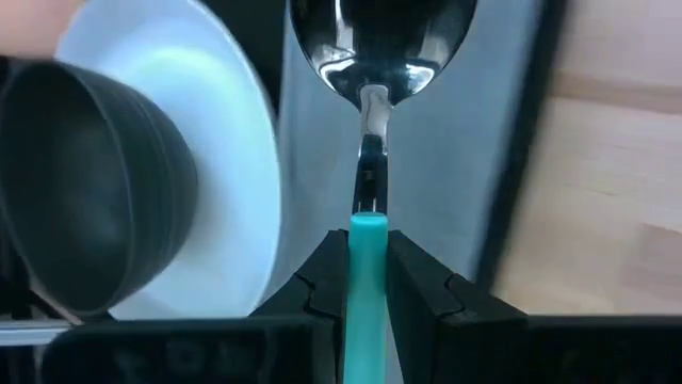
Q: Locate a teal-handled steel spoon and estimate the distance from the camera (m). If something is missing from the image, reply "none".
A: (371,127), 0.10 meters
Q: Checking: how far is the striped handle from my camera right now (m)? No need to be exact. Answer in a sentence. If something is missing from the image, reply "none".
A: none
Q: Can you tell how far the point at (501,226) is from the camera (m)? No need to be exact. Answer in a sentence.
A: The estimated depth of the point at (501,226) from the camera is 0.17 meters.
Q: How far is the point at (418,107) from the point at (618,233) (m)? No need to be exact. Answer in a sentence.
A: From the point at (418,107) to the point at (618,233) it is 0.11 meters.
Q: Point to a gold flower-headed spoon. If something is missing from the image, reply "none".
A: none
